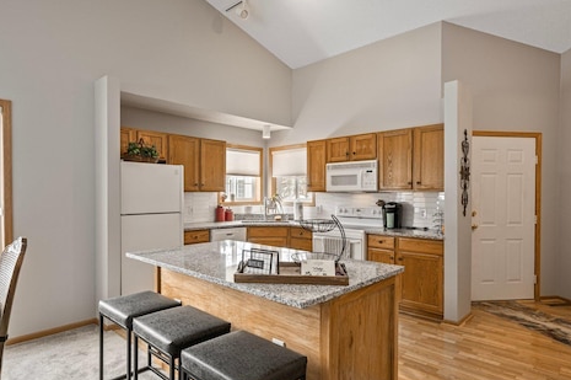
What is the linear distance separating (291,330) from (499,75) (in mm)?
4369

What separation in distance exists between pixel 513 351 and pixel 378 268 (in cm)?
204

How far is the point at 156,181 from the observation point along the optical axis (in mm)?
3894

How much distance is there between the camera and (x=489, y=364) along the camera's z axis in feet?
9.56

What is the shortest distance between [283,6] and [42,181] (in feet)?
11.5

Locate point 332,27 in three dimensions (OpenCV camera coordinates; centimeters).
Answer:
(61, -216, 491)

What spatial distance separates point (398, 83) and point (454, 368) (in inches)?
134

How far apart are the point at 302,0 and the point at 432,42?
1652 mm

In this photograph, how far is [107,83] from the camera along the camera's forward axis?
3523 millimetres

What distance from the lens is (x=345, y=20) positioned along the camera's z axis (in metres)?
4.71

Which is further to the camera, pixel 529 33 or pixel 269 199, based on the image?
pixel 269 199

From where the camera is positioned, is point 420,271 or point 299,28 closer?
point 420,271

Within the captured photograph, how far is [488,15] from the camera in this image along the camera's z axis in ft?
13.9

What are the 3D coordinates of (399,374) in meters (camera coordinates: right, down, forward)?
(0.87, 1.41, 2.74)

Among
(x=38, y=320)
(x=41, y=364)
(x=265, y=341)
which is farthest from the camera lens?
(x=38, y=320)

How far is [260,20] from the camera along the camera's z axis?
5.03m

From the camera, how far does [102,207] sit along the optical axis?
356cm

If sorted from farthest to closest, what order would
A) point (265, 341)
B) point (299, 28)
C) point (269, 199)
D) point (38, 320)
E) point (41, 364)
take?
point (269, 199) → point (299, 28) → point (38, 320) → point (41, 364) → point (265, 341)

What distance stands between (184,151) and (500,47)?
4214 mm

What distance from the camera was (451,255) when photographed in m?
3.77

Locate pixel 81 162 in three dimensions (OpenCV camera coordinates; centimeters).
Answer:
(-208, -27, 357)

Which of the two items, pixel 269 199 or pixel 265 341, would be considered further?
pixel 269 199

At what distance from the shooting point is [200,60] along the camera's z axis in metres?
4.66
